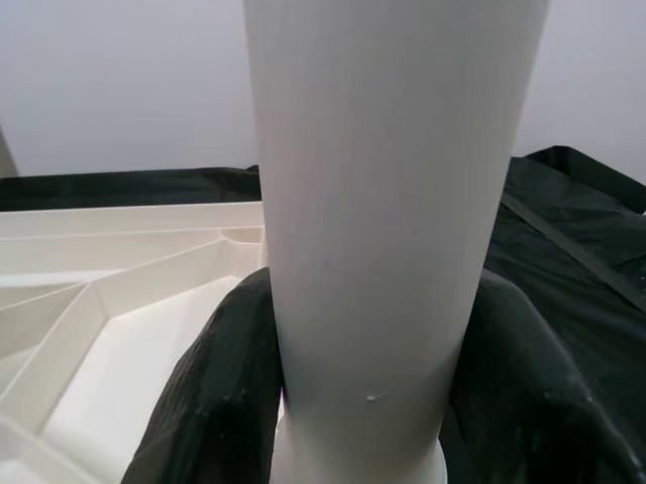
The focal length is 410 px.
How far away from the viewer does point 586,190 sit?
502 mm

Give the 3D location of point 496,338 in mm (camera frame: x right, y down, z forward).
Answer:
(27, 15, 62)

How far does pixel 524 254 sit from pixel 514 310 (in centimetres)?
33.3

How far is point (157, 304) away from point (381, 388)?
244mm

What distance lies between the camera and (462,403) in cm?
7.0

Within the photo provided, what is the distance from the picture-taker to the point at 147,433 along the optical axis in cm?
5.9

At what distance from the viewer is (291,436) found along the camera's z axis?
81mm

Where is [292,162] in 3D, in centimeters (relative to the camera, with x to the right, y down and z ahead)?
(-0.4, -1.0, 5.5)

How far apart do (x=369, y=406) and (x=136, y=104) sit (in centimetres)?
48.9

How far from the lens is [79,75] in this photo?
0.45m

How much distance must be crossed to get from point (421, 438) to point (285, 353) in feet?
0.10

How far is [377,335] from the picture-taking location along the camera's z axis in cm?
5.9

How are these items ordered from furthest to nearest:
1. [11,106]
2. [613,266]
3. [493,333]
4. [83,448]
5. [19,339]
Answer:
[11,106], [613,266], [19,339], [83,448], [493,333]

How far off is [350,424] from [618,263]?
371 millimetres

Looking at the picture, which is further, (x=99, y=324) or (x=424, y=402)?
(x=99, y=324)

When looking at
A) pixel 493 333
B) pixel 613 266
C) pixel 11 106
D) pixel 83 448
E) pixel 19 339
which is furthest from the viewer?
pixel 11 106

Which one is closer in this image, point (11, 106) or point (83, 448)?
point (83, 448)

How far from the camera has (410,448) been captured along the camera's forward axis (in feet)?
0.24

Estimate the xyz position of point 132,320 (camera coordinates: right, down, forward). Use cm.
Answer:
(-12.1, 5.2, 25.8)

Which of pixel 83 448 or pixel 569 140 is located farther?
pixel 569 140

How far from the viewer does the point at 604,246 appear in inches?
14.77

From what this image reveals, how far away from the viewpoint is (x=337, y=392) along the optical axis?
66mm

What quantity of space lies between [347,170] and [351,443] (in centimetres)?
4.9
